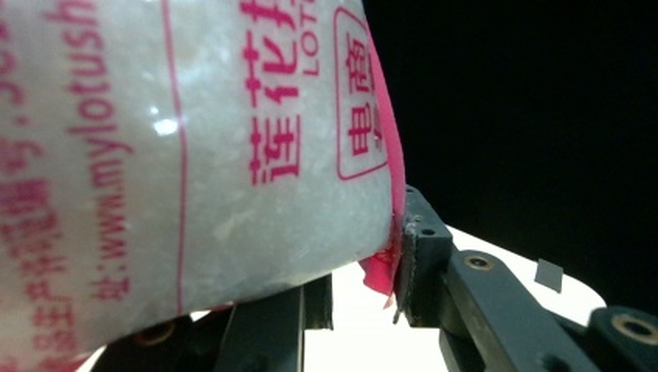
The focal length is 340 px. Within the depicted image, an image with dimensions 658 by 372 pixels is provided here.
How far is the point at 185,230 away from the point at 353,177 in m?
0.031

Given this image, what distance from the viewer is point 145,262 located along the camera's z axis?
0.047m

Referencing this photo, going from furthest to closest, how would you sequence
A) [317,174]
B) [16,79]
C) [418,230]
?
[418,230], [317,174], [16,79]

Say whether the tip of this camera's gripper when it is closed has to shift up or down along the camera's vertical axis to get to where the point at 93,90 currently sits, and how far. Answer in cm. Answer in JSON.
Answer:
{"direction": "up", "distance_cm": 1.8}

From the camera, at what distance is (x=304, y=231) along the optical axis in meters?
0.060

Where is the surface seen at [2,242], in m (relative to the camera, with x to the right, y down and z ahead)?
(-0.039, 0.007, 0.040)

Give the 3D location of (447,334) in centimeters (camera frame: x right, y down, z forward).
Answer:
(2.7, 3.4, 7.6)

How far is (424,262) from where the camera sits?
0.077 m

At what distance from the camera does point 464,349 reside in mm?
71

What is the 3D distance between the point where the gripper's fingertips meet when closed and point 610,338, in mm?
71

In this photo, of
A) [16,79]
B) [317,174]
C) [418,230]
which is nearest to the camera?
[16,79]

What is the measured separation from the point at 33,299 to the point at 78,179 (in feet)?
0.059

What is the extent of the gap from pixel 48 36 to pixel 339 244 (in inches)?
2.06

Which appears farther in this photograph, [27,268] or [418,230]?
[418,230]

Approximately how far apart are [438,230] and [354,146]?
0.032m

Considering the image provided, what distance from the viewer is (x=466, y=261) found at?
0.075 metres

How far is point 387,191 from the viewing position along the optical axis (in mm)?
74

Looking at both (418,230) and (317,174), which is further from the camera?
(418,230)

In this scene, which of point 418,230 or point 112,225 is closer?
point 112,225

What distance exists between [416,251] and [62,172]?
2.56 inches

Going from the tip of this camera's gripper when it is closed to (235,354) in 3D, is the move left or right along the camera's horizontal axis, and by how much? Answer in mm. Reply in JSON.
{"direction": "left", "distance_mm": 24}

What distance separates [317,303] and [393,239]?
0.023 metres

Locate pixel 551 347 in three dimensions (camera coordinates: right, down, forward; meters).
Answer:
(0.034, 0.025, 0.051)

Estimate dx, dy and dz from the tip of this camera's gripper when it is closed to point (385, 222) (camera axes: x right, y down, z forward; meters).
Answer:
(0.003, 0.001, -0.038)

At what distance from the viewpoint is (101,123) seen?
0.128ft

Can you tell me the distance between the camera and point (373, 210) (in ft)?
0.233

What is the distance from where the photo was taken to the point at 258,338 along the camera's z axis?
0.053m
